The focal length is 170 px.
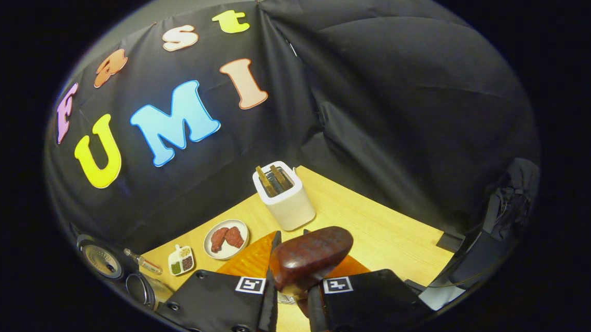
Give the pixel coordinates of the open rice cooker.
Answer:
(116, 271)

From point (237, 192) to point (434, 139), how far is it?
967 mm

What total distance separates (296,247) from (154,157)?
2.565 feet

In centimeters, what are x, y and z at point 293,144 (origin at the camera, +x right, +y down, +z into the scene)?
(-0.9, -14.0, 96.4)

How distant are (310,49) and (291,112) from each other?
437 mm

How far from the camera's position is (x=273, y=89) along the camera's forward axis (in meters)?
0.822

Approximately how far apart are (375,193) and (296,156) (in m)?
0.526

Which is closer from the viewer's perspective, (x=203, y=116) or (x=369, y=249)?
(x=369, y=249)

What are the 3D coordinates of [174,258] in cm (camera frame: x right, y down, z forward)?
(-51.3, 45.1, 45.8)

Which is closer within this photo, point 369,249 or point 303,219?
point 369,249

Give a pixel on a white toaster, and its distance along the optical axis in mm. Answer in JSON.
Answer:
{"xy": [286, 196], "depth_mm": 431}

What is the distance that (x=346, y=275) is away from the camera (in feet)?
0.241

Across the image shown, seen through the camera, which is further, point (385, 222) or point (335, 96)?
point (335, 96)

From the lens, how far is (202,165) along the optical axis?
0.681 meters

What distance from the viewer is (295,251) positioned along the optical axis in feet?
0.209

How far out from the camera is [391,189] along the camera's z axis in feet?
2.522

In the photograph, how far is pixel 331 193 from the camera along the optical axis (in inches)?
23.50

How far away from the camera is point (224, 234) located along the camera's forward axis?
0.548 m

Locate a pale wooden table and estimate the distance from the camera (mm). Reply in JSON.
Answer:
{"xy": [384, 233], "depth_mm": 378}

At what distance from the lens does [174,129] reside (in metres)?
0.573

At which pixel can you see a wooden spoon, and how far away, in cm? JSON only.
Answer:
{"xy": [312, 256], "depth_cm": 6.1}
